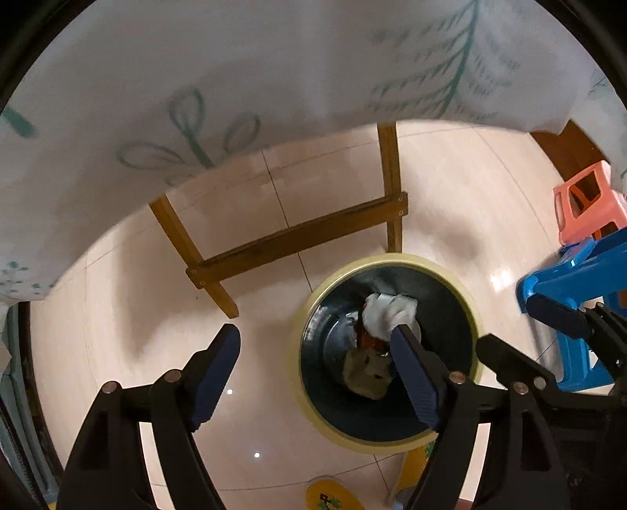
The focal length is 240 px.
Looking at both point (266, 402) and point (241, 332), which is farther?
point (241, 332)

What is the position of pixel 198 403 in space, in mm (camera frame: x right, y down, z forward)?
(-38, 46, 65)

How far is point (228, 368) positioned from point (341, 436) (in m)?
0.185

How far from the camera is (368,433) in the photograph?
22.9 cm

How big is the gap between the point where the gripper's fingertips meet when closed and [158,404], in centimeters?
9.0

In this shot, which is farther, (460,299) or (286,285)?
(286,285)

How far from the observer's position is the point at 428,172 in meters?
0.588

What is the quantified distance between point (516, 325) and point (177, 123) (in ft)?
2.319

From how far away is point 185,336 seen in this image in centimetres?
49.7

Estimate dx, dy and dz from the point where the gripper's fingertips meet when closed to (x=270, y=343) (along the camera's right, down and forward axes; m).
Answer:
(-0.087, 0.127, 0.353)

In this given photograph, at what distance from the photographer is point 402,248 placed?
501 mm

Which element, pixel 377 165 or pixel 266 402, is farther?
pixel 377 165

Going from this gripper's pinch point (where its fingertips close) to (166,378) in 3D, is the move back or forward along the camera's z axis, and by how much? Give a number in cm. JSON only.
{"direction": "back", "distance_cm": 6.3}

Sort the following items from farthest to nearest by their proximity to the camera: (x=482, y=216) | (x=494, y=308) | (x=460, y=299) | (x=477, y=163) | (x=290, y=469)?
(x=477, y=163)
(x=482, y=216)
(x=494, y=308)
(x=290, y=469)
(x=460, y=299)

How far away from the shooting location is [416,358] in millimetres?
83

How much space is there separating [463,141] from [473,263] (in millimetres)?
457

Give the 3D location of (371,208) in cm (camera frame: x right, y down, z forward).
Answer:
(10.1, -9.8, 39.5)

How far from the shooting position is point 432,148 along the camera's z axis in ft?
2.028

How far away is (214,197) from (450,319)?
62.3 cm

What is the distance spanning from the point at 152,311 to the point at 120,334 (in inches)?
5.95

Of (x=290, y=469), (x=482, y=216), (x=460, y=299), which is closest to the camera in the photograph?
(x=460, y=299)

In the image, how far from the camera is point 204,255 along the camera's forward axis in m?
0.560

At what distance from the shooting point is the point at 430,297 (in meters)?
0.316

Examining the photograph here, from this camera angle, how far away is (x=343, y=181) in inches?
23.59

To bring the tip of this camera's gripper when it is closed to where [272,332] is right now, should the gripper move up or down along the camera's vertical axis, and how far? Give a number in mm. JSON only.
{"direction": "down", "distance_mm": 106}

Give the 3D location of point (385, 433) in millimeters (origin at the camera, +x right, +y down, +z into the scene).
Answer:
(87, 200, 227)

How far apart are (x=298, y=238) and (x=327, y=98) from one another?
1.085 ft
